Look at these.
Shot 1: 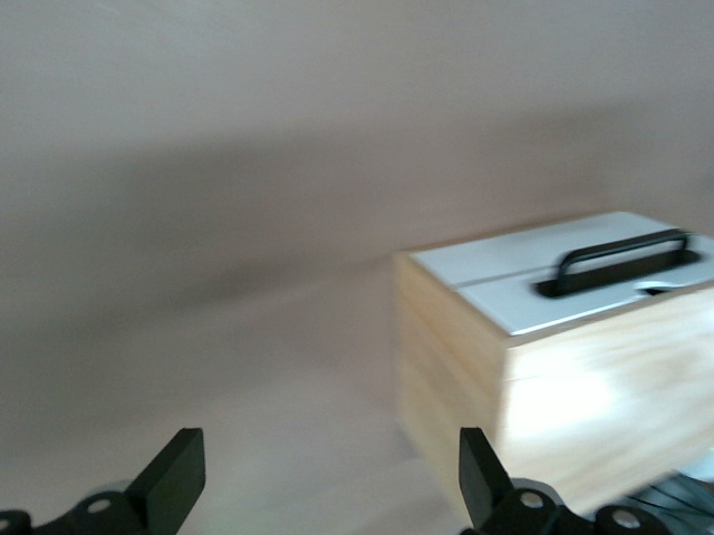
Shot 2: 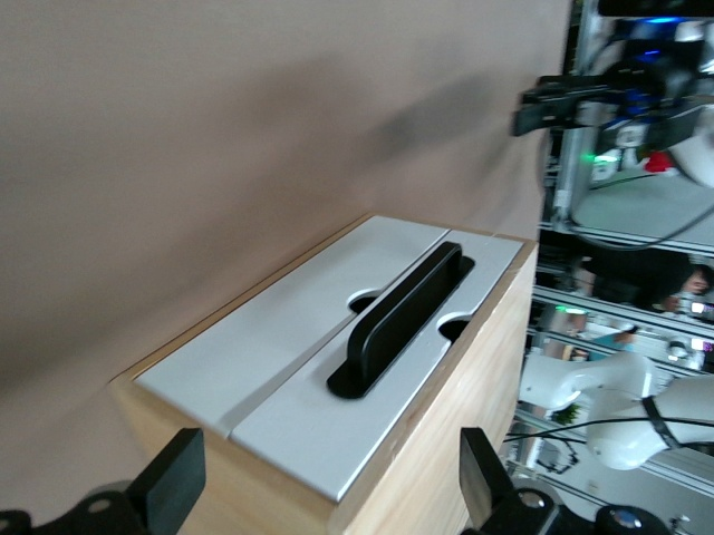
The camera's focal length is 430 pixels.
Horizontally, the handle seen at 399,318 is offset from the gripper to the right.
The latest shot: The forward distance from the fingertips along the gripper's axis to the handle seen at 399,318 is 16 centimeters.
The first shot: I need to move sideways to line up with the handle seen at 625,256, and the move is 26 centimeters to the right.
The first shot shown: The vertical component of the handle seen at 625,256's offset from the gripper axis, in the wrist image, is 6 centimeters up.
